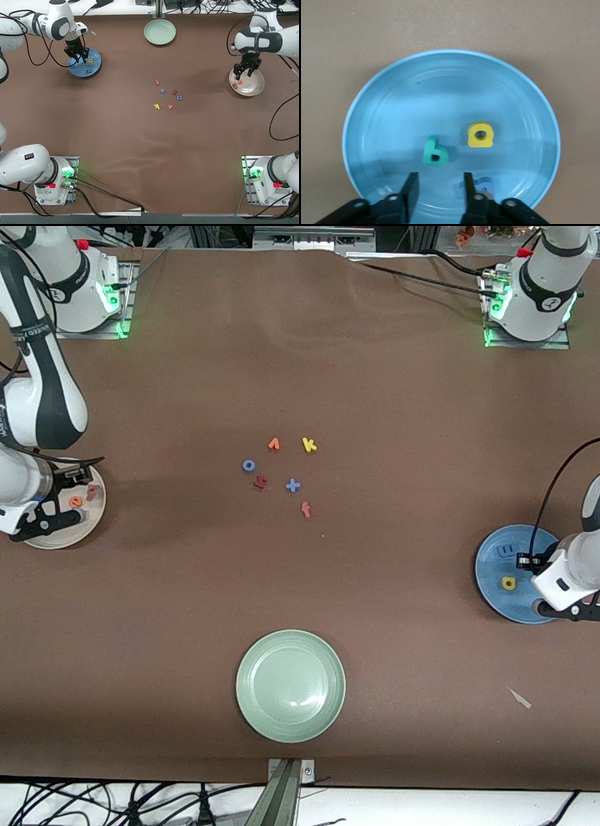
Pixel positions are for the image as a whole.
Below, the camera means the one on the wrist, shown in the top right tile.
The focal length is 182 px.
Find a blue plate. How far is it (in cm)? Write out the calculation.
Pixel: (441, 93)
Opposite edges: (342, 136), (559, 136)
Apparent span = 559 − 342 = 217 px
Physical span ≈ 19.0 cm
Distance from the camera = focal length × physical span / apparent span = 182 × 19.0 / 217 = 15.9 cm
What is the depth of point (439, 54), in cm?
14.4
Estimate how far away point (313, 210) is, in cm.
21.8
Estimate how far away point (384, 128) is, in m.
0.17
